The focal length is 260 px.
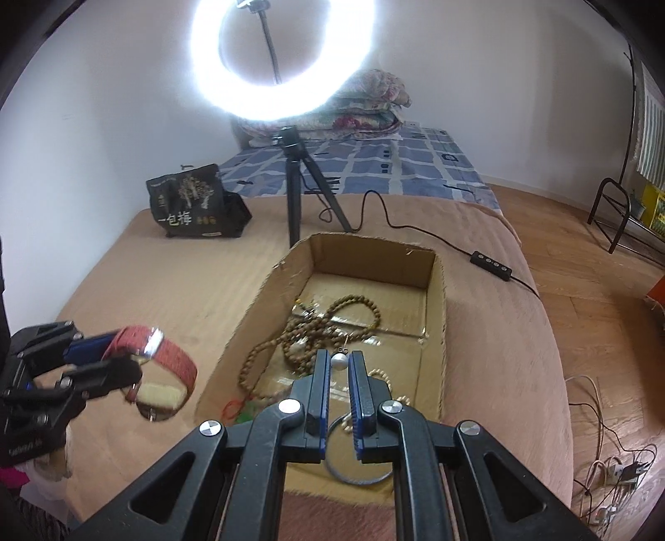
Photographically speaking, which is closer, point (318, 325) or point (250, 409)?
point (250, 409)

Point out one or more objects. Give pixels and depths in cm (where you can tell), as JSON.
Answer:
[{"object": "white bead strand", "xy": [382, 375]}, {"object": "small pearl earring", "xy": [338, 361], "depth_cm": 12.5}, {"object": "wooden floor", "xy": [603, 316]}, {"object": "metal bangle", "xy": [357, 462]}, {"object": "watch", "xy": [166, 366], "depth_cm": 10.1}]

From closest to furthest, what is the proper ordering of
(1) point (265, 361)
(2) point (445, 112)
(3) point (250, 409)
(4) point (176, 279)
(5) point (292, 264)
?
(3) point (250, 409) < (1) point (265, 361) < (5) point (292, 264) < (4) point (176, 279) < (2) point (445, 112)

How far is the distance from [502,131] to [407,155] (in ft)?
3.126

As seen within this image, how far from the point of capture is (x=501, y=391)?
0.212 meters

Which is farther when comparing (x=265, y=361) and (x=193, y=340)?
(x=193, y=340)

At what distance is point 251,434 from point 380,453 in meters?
0.039

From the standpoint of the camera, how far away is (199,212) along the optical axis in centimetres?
43.0

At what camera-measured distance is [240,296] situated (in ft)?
1.120

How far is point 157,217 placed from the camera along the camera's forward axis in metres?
0.461

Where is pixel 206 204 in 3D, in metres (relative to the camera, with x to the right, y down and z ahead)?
(-0.238, -0.158, 0.414)

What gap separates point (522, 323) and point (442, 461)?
0.966 feet

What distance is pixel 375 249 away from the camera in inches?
11.85

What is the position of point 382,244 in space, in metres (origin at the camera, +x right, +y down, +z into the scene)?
(0.056, -0.053, 0.293)

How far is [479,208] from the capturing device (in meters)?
0.460

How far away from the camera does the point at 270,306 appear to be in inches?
10.46

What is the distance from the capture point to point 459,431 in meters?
0.063

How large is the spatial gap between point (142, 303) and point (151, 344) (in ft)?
1.135
